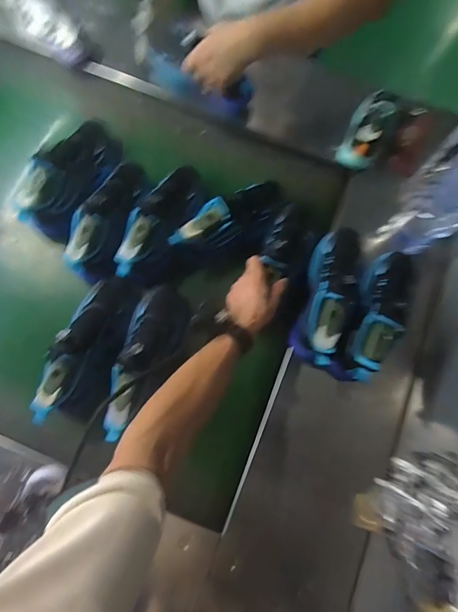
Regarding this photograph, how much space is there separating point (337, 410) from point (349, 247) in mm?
313

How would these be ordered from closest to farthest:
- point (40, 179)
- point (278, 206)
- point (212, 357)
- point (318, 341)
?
point (212, 357) → point (318, 341) → point (40, 179) → point (278, 206)

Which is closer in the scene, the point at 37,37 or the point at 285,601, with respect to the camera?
the point at 285,601

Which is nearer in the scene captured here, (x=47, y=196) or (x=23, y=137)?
(x=47, y=196)

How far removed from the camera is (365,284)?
672mm

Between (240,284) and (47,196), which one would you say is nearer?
(240,284)

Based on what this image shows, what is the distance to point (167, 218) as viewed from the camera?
2.157 feet

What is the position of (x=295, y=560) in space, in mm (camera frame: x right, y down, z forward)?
(111, 425, 578)

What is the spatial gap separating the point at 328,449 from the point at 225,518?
22.0cm

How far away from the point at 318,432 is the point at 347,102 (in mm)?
795

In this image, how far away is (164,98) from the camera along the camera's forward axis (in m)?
0.813

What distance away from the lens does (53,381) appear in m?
0.565

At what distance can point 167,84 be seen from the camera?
0.805m

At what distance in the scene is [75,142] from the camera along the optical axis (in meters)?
0.684

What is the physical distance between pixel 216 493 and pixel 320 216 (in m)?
0.578

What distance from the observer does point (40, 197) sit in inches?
25.42

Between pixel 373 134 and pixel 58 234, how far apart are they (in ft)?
2.202

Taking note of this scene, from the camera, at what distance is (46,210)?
2.203ft

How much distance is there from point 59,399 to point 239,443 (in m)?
0.319

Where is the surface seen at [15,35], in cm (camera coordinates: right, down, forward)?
(-49.9, -63.1, 81.0)

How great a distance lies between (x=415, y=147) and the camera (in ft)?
2.540

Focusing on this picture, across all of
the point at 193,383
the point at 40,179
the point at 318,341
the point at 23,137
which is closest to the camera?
the point at 193,383

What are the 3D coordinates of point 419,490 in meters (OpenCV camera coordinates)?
(0.132, 0.127, 0.239)
